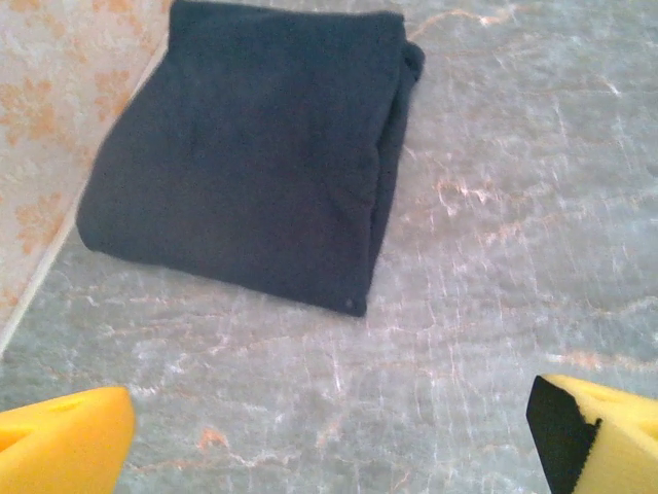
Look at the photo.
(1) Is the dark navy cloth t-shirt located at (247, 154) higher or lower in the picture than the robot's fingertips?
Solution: Higher.
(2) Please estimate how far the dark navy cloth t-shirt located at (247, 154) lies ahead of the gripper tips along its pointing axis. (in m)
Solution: About 0.230 m.
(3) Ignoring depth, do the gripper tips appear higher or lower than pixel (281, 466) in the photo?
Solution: Higher.
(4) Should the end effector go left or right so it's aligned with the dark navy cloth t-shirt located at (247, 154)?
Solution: Left.
